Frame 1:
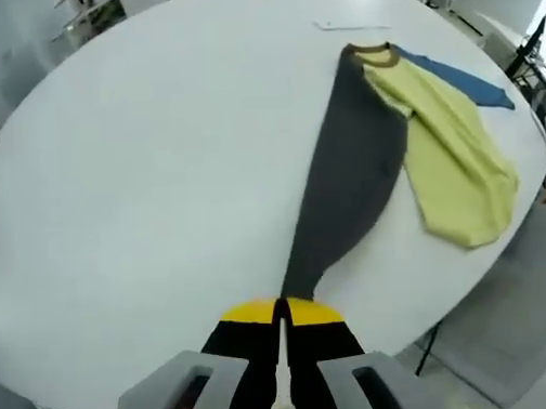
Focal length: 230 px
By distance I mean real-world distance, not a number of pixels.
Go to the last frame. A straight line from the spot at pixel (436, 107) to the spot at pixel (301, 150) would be 11.0 inches long.
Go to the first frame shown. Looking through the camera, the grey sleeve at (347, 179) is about 10.0 inches away.
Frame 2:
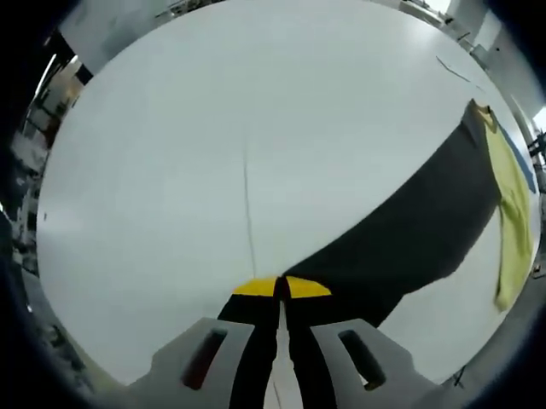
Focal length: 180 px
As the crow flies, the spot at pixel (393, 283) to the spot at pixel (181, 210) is 7.5 inches.
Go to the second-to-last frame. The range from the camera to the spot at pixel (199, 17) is 18.1 inches.
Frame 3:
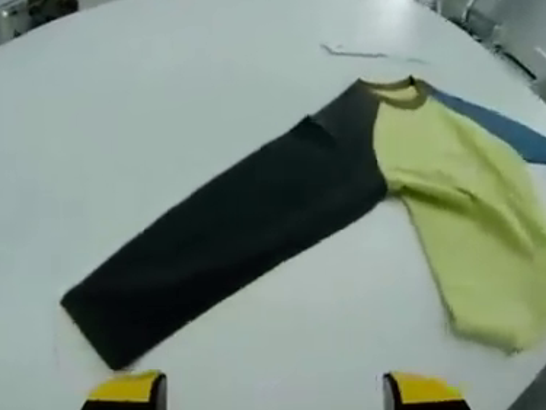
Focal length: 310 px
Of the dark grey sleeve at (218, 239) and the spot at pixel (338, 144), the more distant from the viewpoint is the spot at pixel (338, 144).
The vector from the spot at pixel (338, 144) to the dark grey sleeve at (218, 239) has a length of 7.1 inches.
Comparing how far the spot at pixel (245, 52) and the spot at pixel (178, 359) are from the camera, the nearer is the spot at pixel (178, 359).
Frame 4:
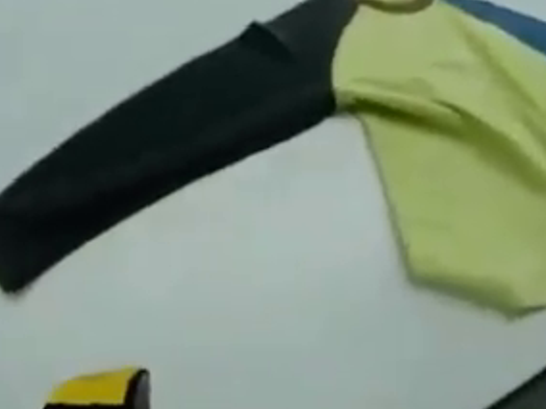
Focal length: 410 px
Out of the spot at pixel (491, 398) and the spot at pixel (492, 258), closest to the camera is the spot at pixel (491, 398).
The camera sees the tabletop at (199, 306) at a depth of 10.1 inches.
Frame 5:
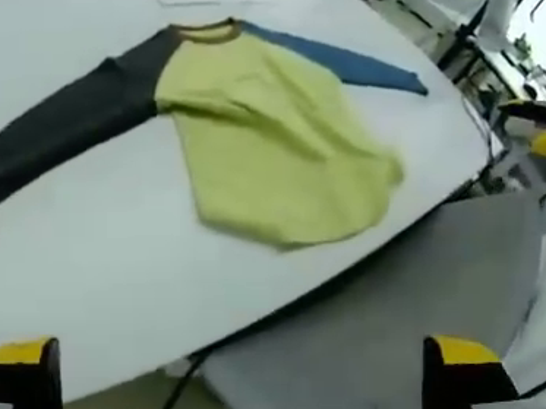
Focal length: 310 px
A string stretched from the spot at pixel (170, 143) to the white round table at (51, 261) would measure 7.2 inches.
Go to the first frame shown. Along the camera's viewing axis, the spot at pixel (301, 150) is 11.5 inches out.
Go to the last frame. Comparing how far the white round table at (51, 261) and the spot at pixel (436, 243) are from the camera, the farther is the spot at pixel (436, 243).
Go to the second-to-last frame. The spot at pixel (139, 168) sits 11.8 inches from the camera.
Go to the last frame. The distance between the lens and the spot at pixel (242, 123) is 14.8 inches.
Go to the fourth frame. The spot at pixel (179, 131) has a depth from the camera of 12.5 inches.
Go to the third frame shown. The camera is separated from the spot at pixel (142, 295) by 8.8 inches.
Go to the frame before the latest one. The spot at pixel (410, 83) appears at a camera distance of 13.7 inches.
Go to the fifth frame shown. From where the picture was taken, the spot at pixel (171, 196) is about 11.9 inches away.
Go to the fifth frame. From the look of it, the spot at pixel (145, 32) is 17.0 inches from the camera.
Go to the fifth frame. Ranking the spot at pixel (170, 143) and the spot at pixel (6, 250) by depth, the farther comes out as the spot at pixel (170, 143).
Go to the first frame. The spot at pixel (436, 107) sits 12.3 inches from the camera.
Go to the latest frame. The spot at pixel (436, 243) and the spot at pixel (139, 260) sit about 14.8 inches from each other.
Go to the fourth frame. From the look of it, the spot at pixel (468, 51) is 15.8 inches from the camera.
